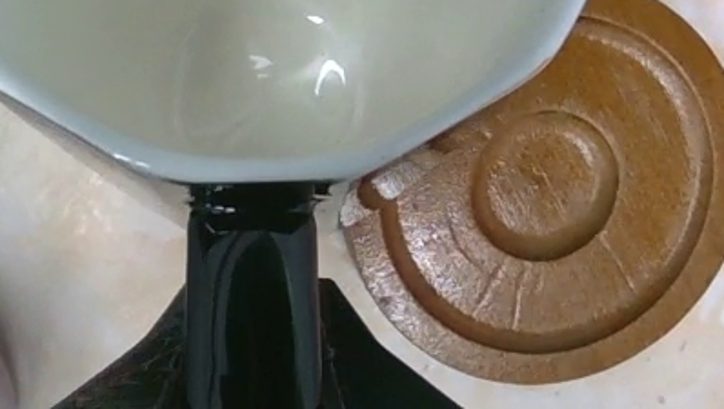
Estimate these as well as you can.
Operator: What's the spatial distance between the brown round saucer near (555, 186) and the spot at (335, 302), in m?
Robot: 0.112 meters
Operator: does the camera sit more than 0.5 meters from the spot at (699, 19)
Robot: No
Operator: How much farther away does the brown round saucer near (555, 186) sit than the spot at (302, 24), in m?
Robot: 0.049 meters
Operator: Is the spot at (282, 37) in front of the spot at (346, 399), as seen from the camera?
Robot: No
